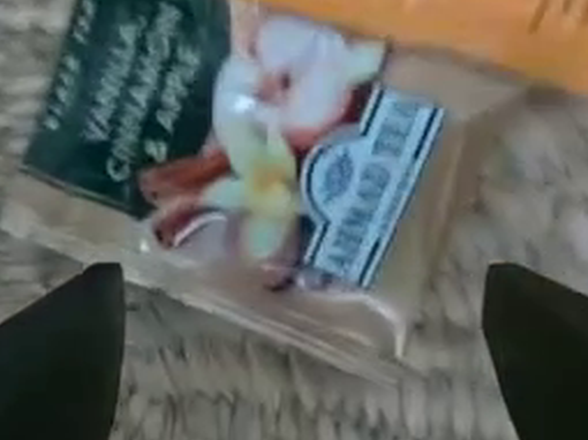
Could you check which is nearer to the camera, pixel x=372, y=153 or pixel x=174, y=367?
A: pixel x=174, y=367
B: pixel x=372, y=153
B
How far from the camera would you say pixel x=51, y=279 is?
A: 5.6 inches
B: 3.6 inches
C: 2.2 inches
A
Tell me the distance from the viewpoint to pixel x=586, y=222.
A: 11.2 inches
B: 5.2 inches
B
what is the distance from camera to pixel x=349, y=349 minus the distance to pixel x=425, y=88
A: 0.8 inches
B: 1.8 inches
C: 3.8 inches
A
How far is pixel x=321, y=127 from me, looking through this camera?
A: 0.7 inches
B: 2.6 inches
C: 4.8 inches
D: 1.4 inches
C
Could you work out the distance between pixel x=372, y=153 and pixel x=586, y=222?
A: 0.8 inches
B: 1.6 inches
B
